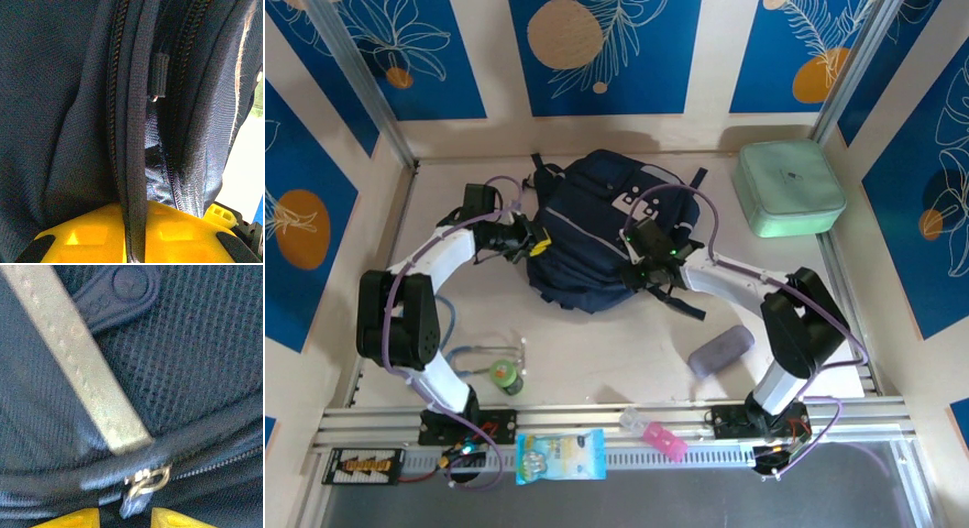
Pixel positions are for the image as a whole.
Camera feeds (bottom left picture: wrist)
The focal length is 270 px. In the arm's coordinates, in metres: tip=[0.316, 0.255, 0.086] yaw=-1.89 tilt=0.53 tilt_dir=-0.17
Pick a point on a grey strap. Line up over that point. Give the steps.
Grey strap: at (75, 350)
Going straight down, the gripper lands at: (126, 518)
Offset right in the picture ≈ -0.011 m
Offset up in the picture ≈ 0.051 m
Picture right, in the arm's axes = (cos(yaw), sin(yaw)) = (cos(-1.89), sin(-1.89)) = (-0.314, -0.949)
Picture up, in the arm's axes = (-sin(yaw), cos(yaw)) = (0.949, -0.314)
Move = offset right * picture right + offset up * picture up = -0.011 * (-0.314, -0.949) + 0.051 * (0.949, -0.314) = (0.052, -0.006) m
Goal = tip + move = (0.316, 0.255) + (0.052, -0.006) = (0.368, 0.249) m
Distance to move = sqrt(0.052^2 + (-0.006)^2) = 0.052 m
Lined up already (within 0.02 m)? 0.052 >= 0.02, so no
